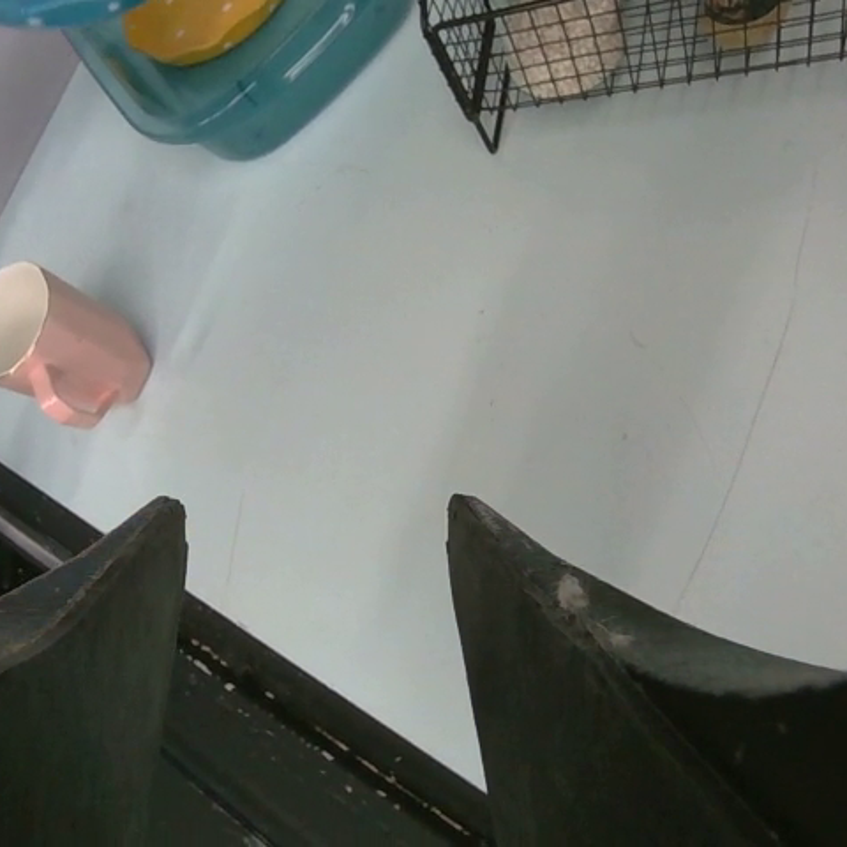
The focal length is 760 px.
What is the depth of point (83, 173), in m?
0.687
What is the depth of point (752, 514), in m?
0.352
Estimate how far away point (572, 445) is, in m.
0.403
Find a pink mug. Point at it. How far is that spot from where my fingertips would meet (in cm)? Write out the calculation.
Where the fingertips would meet: at (316, 514), depth ~ 14.9 cm
Pink mug: at (55, 348), depth ~ 48.2 cm
Forward = object depth - fingertip depth = 48.2 - 14.9 = 33.3 cm
Right of the fingertips ~ -16.7 cm
Down from the fingertips ~ -6.7 cm
Total distance = sqrt(forward**2 + right**2 + down**2) = sqrt(33.3**2 + (-16.7)**2 + (-6.7)**2) = 37.9 cm
